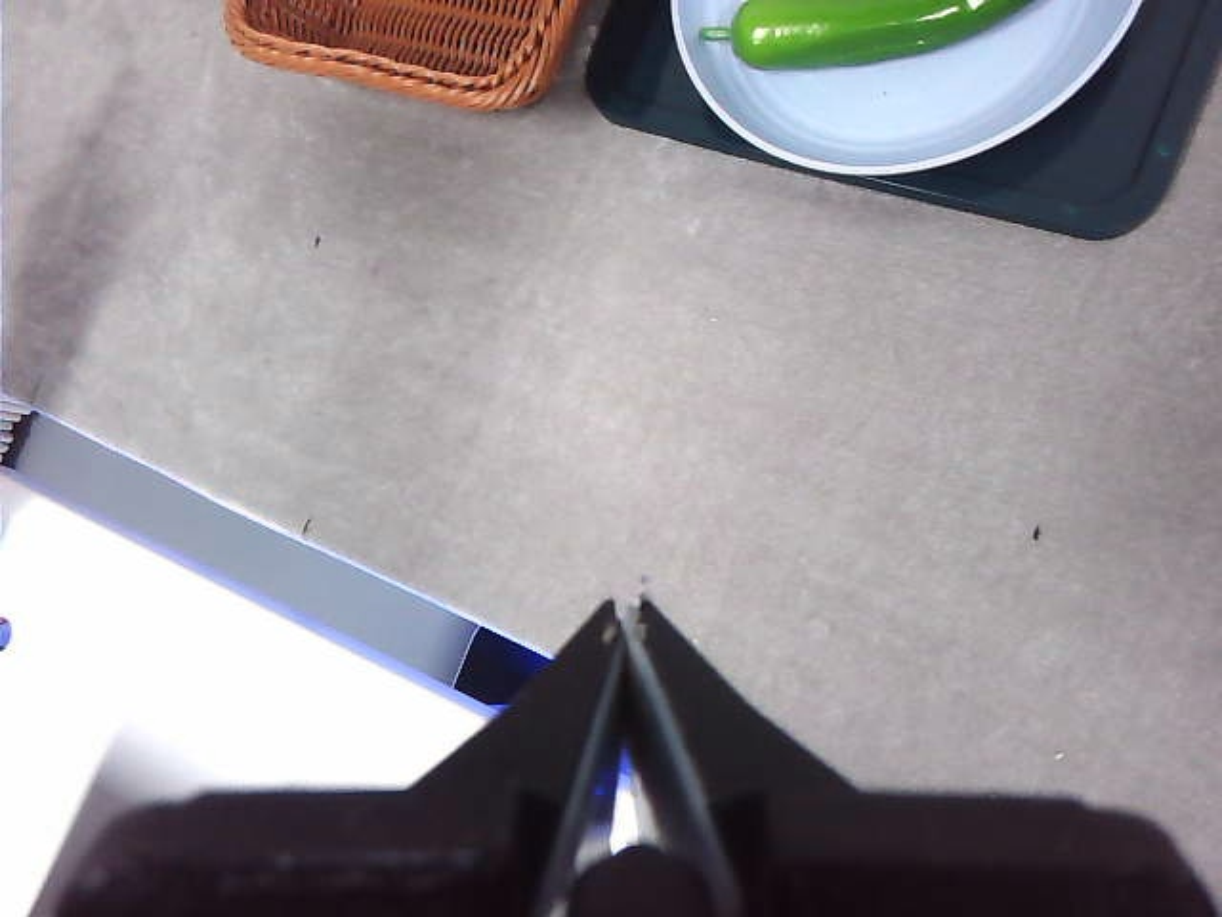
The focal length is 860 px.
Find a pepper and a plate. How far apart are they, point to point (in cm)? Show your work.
Pepper: at (860, 31), depth ≈ 37.3 cm
Plate: at (898, 125), depth ≈ 38.7 cm
Offset in the image plane ≈ 4.1 cm
Depth offset = 38.7 - 37.3 = 1.4 cm
Total distance = √(offset in the image plane² + depth offset²) = √(4.1² + 1.4²) = 4.3 cm
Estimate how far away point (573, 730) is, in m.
0.09
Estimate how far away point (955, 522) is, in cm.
35.7
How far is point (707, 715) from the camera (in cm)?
9.3
